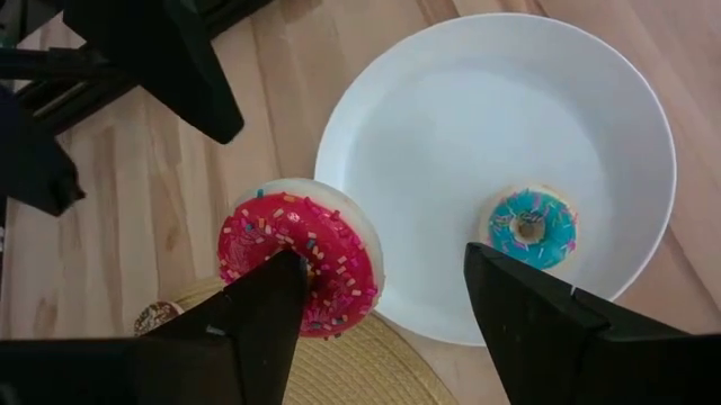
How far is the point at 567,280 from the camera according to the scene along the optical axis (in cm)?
19.2

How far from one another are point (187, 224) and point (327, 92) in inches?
6.46

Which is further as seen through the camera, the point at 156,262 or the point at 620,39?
the point at 156,262

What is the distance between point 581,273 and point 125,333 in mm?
351

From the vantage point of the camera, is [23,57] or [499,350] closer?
[499,350]

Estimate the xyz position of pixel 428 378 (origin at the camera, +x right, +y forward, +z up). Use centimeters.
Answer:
(4.1, 21.4, -10.5)

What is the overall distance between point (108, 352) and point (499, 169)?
22.0 centimetres

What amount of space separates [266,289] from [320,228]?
22mm

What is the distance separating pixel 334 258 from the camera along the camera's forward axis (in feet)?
0.311

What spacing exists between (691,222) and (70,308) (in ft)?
1.594

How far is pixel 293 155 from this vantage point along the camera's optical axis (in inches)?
11.33

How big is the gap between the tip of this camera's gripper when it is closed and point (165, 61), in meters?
0.094

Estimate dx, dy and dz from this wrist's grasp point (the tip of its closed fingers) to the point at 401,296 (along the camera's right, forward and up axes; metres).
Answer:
(0.016, 0.115, -0.040)

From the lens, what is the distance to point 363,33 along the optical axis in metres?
0.286

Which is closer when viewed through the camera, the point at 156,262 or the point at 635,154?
the point at 635,154

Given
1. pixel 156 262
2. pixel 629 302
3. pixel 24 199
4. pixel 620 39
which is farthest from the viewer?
pixel 156 262

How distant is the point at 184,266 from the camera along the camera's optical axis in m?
0.307

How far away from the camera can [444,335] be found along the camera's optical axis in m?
0.197

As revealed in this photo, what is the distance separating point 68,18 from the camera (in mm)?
125

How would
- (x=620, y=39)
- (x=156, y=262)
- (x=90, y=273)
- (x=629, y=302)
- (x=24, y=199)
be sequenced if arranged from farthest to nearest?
(x=90, y=273) > (x=156, y=262) > (x=620, y=39) > (x=629, y=302) > (x=24, y=199)

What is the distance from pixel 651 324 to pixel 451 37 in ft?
0.710

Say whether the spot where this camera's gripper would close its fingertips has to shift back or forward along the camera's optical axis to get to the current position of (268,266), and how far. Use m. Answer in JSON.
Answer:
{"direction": "back", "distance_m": 0.022}

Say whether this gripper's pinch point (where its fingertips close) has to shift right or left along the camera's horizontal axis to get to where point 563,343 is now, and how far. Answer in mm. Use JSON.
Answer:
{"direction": "right", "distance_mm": 26}

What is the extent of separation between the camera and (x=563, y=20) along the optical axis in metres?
0.229

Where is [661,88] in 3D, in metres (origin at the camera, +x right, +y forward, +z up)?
(0.168, 0.201, 0.062)

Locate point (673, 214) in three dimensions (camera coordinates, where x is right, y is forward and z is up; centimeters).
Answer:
(16.2, 18.7, -0.7)

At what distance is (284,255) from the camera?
94 mm
